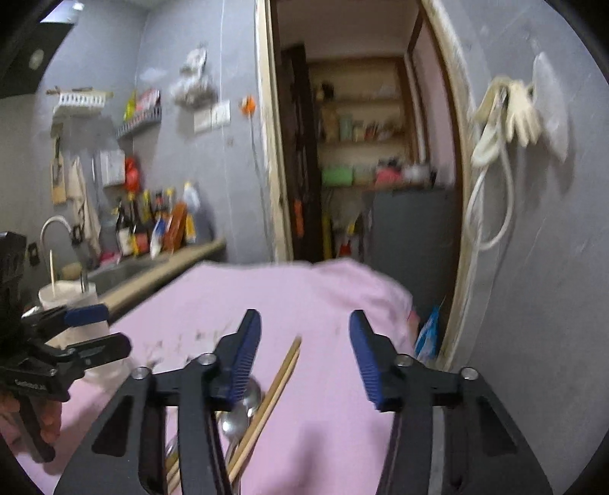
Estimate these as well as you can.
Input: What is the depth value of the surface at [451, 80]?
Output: 54.0 centimeters
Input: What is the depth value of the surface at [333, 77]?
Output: 169.3 centimeters
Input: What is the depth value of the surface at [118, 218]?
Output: 78.6 centimeters
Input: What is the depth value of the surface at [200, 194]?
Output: 87.1 centimeters
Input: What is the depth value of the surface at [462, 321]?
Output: 76.0 centimeters
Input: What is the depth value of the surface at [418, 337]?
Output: 107.3 centimeters
